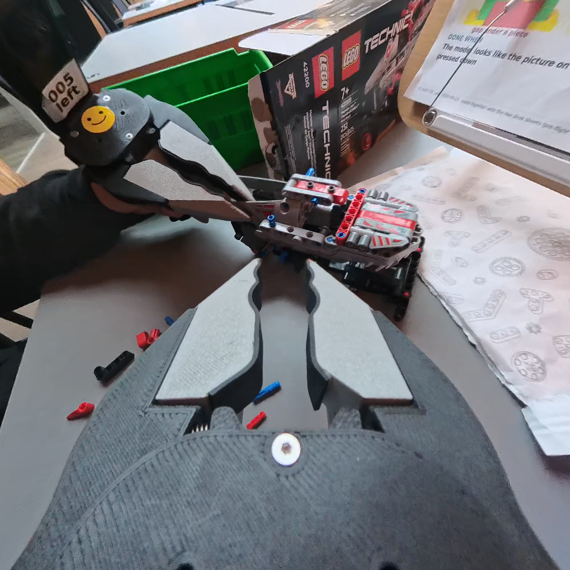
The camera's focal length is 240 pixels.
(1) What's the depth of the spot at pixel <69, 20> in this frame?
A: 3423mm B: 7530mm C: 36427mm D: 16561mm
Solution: A
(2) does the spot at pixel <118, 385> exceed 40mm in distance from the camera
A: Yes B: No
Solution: A
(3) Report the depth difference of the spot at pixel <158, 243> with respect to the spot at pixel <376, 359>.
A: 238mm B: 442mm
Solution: A
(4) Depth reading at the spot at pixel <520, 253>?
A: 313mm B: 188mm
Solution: B
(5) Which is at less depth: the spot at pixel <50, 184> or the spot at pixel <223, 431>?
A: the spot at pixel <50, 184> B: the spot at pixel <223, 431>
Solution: B
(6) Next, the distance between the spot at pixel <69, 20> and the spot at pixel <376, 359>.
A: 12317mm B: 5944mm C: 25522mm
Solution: B
